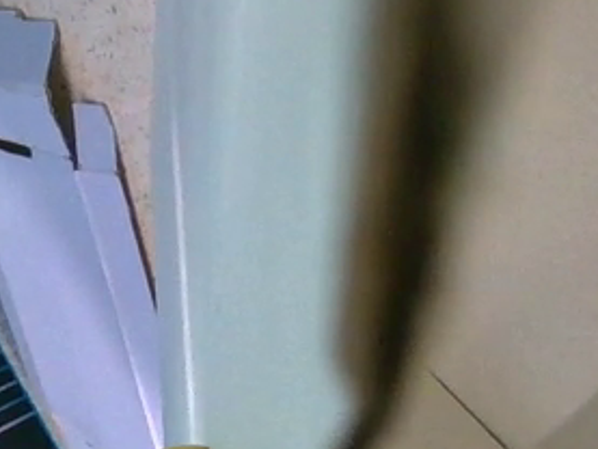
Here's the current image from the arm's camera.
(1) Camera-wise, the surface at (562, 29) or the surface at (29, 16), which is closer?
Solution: I'd say the surface at (562, 29).
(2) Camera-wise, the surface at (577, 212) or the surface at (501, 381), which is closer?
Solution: I'd say the surface at (577, 212).
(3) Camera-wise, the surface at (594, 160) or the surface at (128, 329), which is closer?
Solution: I'd say the surface at (594, 160).
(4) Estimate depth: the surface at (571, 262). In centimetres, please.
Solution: Estimated at 17.5 cm.
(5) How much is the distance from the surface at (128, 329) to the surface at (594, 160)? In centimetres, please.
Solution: Somewhere around 27.1 cm.
